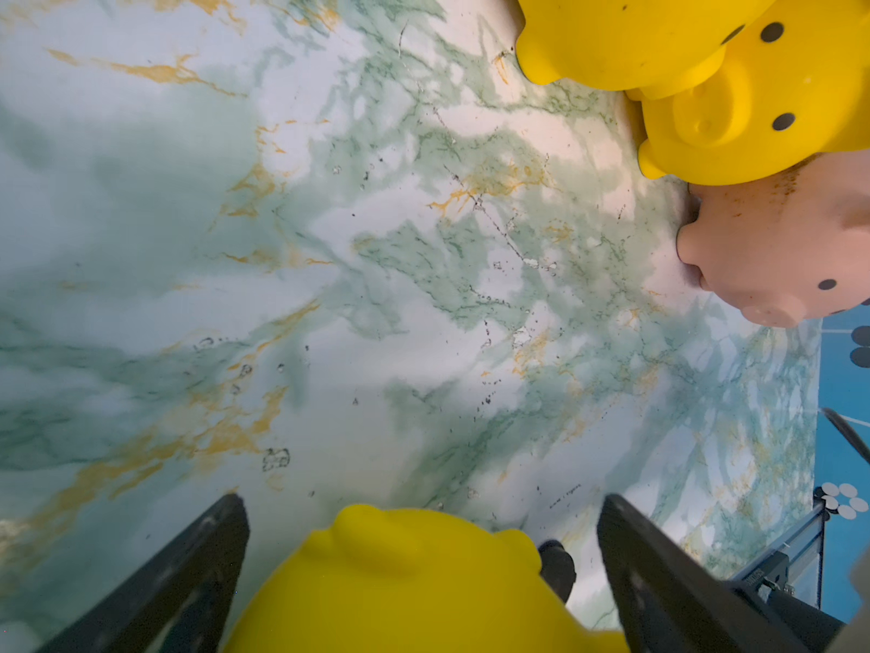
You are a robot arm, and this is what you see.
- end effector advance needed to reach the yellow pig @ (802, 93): 12.4 cm.
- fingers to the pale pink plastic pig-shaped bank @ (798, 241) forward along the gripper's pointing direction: 14.4 cm.
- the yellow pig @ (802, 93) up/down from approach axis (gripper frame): Up: 9.4 cm.
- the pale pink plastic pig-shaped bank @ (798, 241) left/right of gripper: Right.
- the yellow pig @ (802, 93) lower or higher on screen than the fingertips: Higher.
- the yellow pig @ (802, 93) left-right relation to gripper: Right.
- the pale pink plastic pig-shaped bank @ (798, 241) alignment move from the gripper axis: Right: 22.4 cm, up: 2.4 cm.
